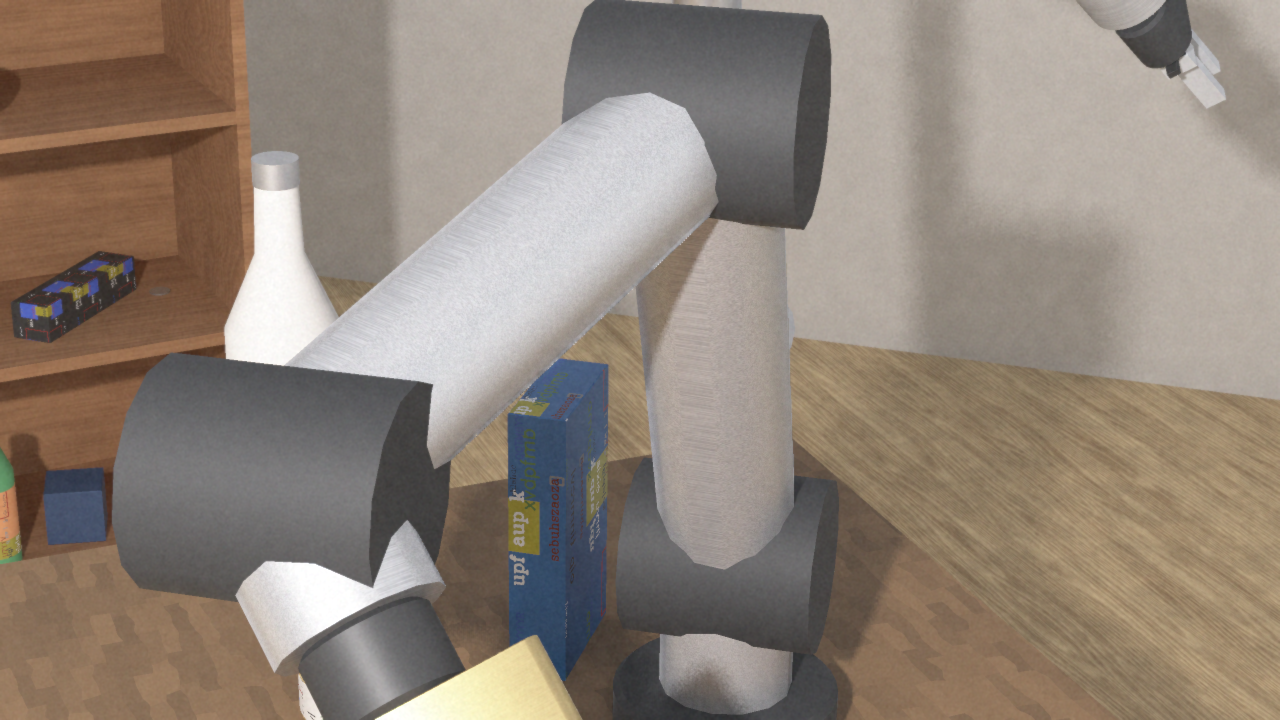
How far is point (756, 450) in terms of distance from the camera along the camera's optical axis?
1209 millimetres

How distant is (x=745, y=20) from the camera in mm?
1063

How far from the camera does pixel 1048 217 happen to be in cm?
358.8

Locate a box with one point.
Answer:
(559,509)

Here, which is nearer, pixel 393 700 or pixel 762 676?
pixel 393 700

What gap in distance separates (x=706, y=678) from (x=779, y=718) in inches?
1.94

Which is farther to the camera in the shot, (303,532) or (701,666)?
(701,666)

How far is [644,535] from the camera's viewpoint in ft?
4.193

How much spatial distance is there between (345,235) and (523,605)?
2654 mm

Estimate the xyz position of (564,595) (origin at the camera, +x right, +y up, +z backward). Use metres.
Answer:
(-0.047, -0.146, -1.389)

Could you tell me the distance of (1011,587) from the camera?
298.8 cm

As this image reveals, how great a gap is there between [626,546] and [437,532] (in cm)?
30.8

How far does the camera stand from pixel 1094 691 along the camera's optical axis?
2744 millimetres

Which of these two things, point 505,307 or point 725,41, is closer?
point 505,307

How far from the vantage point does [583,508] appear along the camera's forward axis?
1.406 metres

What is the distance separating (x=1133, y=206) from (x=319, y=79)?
4.612 feet

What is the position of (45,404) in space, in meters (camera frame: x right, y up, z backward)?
(-0.704, -0.053, -2.646)

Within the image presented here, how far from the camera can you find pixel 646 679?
135.0cm
